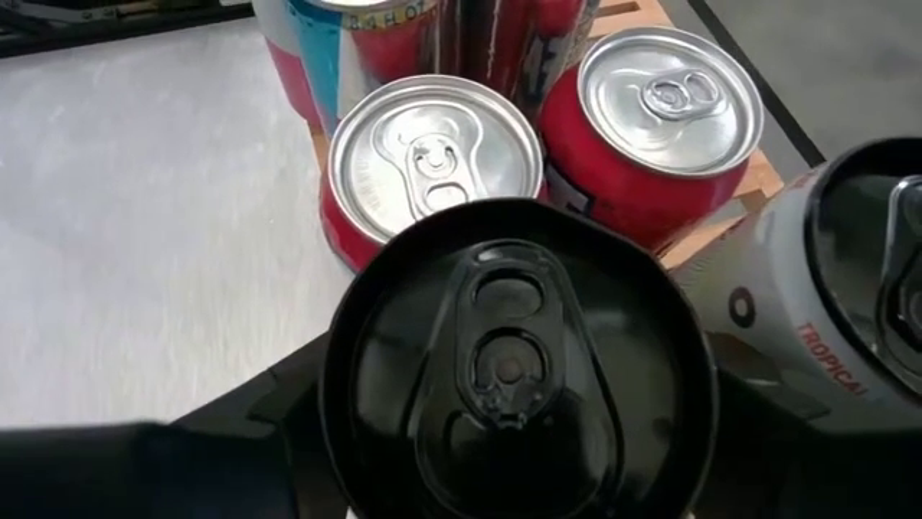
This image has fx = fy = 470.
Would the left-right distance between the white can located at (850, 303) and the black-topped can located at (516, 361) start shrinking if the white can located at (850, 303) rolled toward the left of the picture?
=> Yes.
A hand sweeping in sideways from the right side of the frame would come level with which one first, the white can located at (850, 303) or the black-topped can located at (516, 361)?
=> The white can.
